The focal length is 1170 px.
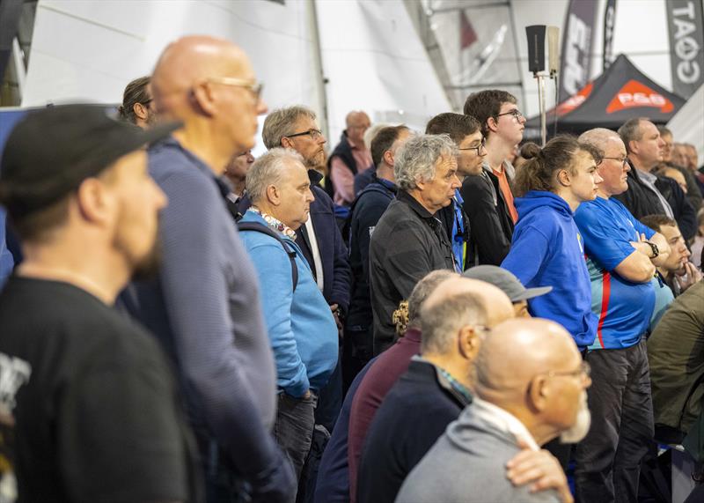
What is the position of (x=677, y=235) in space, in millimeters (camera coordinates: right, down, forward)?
(1832, -89, 6598)

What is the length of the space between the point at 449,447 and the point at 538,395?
24cm

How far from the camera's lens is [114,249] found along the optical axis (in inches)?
75.6

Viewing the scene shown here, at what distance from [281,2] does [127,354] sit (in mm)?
8855

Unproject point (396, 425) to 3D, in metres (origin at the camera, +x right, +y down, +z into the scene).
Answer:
(0.12, 0.47, 3.15)

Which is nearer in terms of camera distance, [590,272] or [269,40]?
[590,272]

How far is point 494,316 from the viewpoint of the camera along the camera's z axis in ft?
10.5

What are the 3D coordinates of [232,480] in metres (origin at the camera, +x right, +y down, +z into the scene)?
(-0.25, 0.49, 2.50)

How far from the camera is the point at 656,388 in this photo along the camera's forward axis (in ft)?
19.0

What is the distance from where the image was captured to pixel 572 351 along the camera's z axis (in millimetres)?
2701

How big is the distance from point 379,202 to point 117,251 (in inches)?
159

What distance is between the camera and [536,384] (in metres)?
2.66

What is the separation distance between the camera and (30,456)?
1765 millimetres

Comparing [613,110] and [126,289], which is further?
[613,110]

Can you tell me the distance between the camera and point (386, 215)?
510 cm

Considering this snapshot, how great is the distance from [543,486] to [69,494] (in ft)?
3.93

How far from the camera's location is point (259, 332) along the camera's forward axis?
8.31ft

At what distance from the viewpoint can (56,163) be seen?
1.87 m

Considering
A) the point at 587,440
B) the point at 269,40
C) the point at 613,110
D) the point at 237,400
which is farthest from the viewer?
the point at 613,110

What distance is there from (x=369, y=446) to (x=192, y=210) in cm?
107

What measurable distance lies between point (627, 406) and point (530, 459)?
3.10m

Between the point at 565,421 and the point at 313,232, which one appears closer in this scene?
the point at 565,421

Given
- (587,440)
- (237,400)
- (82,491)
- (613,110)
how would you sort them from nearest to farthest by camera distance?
(82,491), (237,400), (587,440), (613,110)
